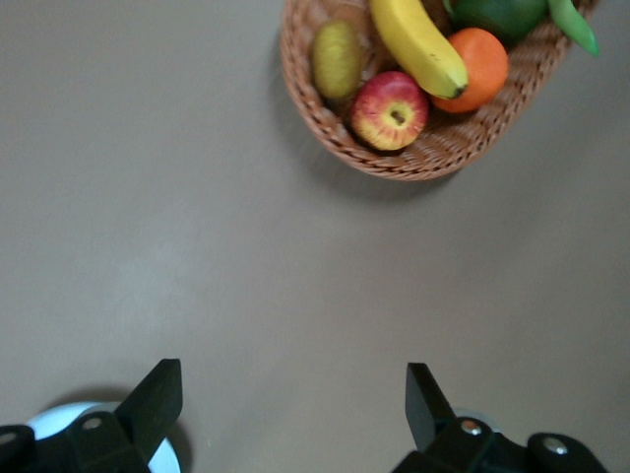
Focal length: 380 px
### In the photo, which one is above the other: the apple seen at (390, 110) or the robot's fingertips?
The apple seen at (390, 110)

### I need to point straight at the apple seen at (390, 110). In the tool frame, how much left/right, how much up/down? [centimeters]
Right 7.6cm and up 16.4cm

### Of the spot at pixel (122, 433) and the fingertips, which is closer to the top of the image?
The fingertips

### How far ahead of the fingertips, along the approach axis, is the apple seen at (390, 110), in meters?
About 0.199m

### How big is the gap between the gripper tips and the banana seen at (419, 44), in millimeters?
About 298mm

